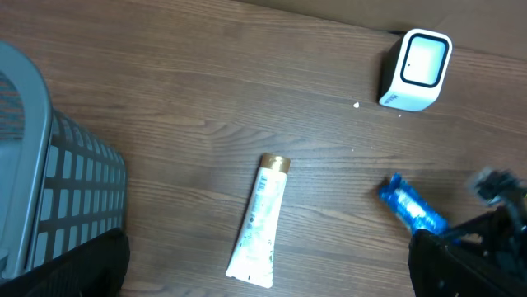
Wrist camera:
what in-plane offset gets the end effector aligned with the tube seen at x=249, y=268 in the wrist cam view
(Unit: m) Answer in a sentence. The planar move that aligns the end effector with the tube seen at x=249, y=268 is 0.024m left and 0.291m down.
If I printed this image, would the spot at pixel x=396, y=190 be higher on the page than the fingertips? Yes.
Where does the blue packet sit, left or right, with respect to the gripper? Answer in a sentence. For alignment with the blue packet, the direction of travel is right.
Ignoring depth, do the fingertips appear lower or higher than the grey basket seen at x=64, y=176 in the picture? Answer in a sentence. The fingertips are lower in the picture.
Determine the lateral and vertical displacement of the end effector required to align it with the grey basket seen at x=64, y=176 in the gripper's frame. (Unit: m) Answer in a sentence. In gripper coordinates, pointing the fingers straight at the grey basket seen at x=64, y=176 calls for a shift of 0.184m left and 0.058m down.
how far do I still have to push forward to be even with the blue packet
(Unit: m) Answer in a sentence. Along the gripper's pointing direction, the blue packet lies ahead of the fingertips by 0.277m.
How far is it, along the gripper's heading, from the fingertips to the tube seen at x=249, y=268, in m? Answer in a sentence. Along where the gripper points, the separation between its tips and the tube seen at x=249, y=268 is 0.233m.
